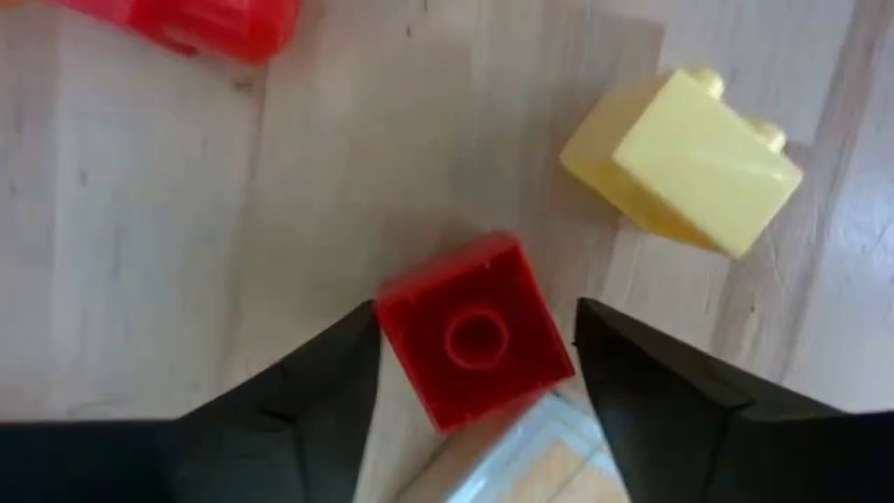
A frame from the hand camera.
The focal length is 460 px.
> In a Cartesian frame with y pointing up over the image, would subtracting the y of the pale yellow brick located at column 686, row 161 from the y of the red brick located at column 474, row 347 give a positive or negative number?
negative
> To swap the red brick located at column 474, row 347 and the pale yellow brick located at column 686, row 161, which way should someone at the camera slide the red brick located at column 474, row 347, right or left?
right
> In a y-up frame laid over the photo, is the y component of the offset vector from the pale yellow brick located at column 686, row 161 toward the red brick located at column 474, row 347 negative or positive?
negative
> Trimming one side off the image so that the pale yellow brick located at column 686, row 161 is cut out, which side goes, the right or left?
right
